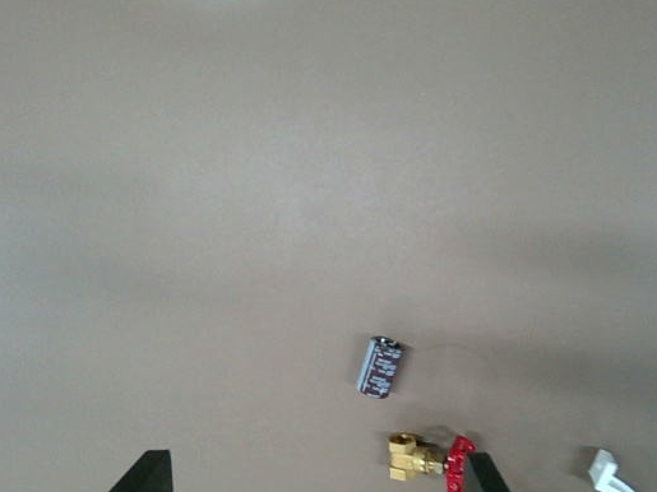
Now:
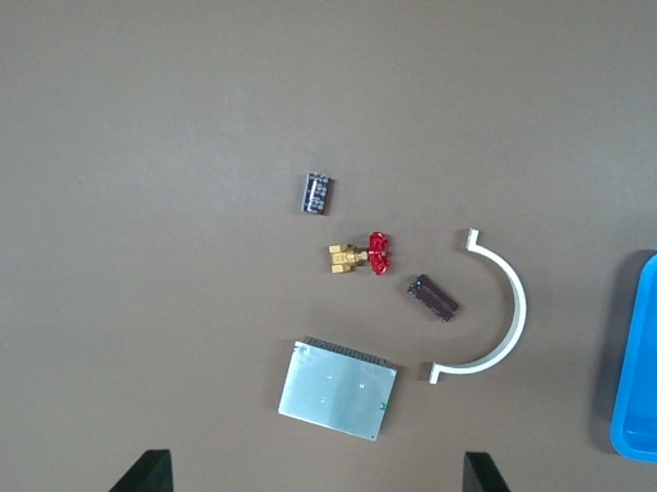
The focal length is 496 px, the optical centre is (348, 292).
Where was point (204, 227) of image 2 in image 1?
[227, 377]
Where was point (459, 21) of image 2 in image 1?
[632, 145]
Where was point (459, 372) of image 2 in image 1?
out of view
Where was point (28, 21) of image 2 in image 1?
[36, 86]
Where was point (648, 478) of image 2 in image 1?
out of view
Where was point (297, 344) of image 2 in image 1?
out of view
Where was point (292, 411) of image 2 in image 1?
out of view
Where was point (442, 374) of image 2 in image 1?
out of view
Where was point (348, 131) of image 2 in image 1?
[438, 284]
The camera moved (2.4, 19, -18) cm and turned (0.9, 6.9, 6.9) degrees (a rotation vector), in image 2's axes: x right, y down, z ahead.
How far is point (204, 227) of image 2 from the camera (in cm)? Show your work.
Match in image 1: (227, 377)
Lens distortion: small
Corrected for the turn = (227, 377) rotated by (-0.9, -6.9, -6.9) degrees = (173, 406)
Parallax in y = 406 - 227 = 179 px
Pixels from centre = 406 - 292 = 114 px
Depth = (focal length * move down - pixels from centre * move ahead) / parallax = (496 * 19 - 114 * (-18)) / 179 = (9424 - (-2052)) / 179 = 11476 / 179 = 64.1 cm
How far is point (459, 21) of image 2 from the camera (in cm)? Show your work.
Match in image 1: (632, 145)
Lens distortion: small
Corrected for the turn = (632, 145) rotated by (-0.9, -6.9, -6.9) degrees = (539, 134)
Parallax in y = 134 - 21 = 113 px
Pixels from centre = 134 - 292 = -158 px
Depth = (focal length * move down - pixels from centre * move ahead) / parallax = (496 * 19 - (-158) * (-18)) / 113 = (9424 - 2844) / 113 = 6580 / 113 = 58.2 cm
